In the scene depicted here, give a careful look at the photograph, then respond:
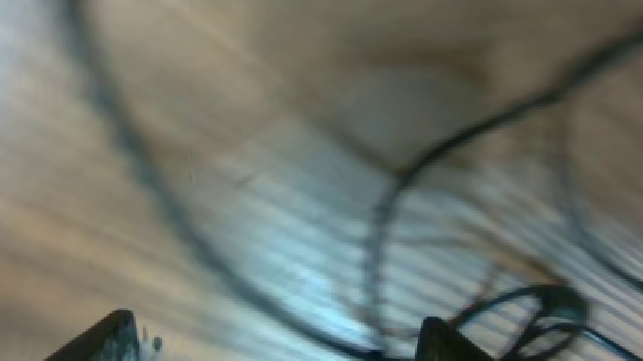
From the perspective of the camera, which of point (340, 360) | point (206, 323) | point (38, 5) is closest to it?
point (38, 5)

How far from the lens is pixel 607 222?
19.5 cm

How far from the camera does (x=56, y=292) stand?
0.160m

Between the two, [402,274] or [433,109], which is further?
[402,274]

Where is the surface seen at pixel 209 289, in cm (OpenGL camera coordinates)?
(-4.0, -3.9, -17.2)

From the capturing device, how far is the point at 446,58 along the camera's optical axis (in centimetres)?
14.2

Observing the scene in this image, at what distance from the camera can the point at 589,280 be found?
0.696 ft

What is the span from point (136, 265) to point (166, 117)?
0.056 meters

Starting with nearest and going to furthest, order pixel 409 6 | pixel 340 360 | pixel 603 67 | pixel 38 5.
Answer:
pixel 38 5 → pixel 409 6 → pixel 603 67 → pixel 340 360

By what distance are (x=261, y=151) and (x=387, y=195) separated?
4.6 cm

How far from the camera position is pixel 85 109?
0.419 feet

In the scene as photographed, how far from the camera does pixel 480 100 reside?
6.01 inches

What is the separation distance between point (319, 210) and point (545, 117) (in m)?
0.078

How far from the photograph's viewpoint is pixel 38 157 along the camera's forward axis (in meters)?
0.133

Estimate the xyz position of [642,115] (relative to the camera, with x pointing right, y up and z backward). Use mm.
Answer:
(106, 22, -169)

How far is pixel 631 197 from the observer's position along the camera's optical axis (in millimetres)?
190

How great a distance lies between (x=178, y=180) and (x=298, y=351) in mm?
94

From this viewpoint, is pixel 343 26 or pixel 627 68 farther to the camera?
pixel 627 68

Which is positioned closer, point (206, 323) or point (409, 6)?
point (409, 6)

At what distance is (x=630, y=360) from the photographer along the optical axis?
254 mm

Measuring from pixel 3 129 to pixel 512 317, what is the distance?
0.667 ft

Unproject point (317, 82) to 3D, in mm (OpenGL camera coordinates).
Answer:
(-1, 28, -138)

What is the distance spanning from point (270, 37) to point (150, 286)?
0.095m
